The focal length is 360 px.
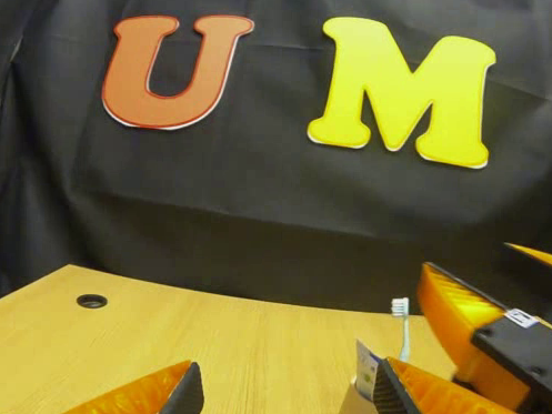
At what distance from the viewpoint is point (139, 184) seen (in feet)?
1.92

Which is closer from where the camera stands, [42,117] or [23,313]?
[23,313]

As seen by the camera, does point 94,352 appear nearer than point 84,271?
Yes

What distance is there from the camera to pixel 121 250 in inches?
23.33

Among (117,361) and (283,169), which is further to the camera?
(283,169)

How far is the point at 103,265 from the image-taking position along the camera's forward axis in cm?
59.6

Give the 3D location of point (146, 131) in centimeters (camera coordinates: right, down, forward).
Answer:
(-23.1, -15.3, 58.8)

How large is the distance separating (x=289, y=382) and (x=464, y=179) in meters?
0.48

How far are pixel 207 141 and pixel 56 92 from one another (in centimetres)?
33.4

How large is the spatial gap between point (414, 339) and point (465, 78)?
1.768 feet

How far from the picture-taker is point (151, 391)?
111mm

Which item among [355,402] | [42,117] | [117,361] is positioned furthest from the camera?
[42,117]

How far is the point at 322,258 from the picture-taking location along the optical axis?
1.952 ft

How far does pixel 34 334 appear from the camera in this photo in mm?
337

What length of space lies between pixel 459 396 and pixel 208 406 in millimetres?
275

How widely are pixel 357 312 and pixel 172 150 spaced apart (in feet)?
1.50

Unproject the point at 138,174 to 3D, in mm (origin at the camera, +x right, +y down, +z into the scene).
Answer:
(-241, -65, 586)

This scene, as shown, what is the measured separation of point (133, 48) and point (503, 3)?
2.597 ft

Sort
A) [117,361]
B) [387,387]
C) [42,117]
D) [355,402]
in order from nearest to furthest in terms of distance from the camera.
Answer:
[387,387]
[355,402]
[117,361]
[42,117]

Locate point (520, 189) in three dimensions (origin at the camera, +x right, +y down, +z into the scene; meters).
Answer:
(0.463, -0.044, 0.561)

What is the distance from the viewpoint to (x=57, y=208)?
58.0cm

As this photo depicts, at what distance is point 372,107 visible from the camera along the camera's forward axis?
0.59 m

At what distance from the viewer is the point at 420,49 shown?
1.870 feet
